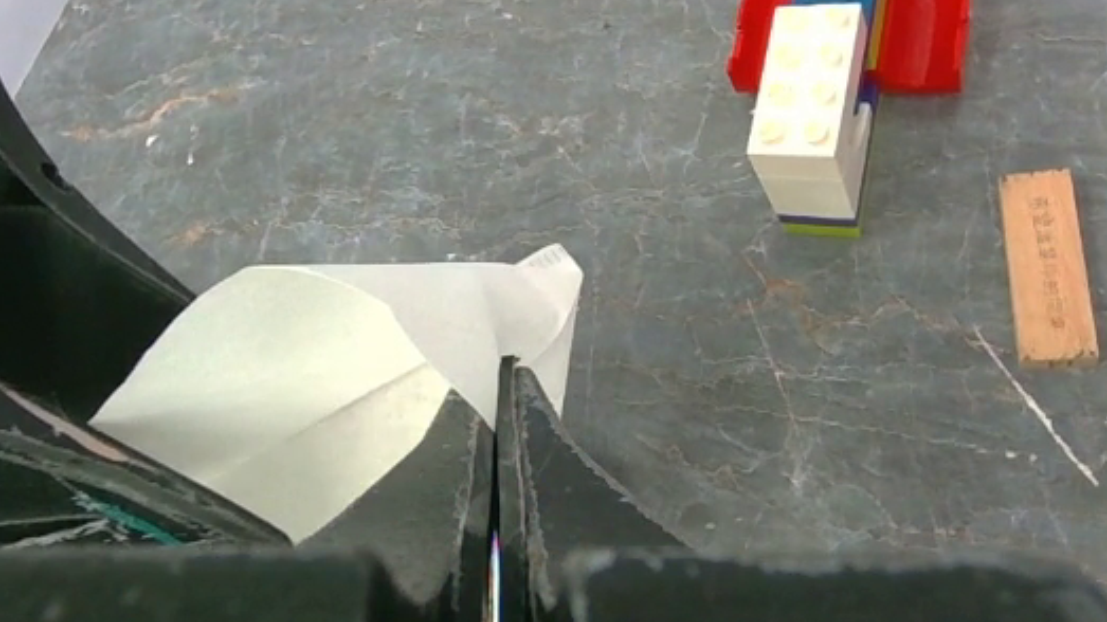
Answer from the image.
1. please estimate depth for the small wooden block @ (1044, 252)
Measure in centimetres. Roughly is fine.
34
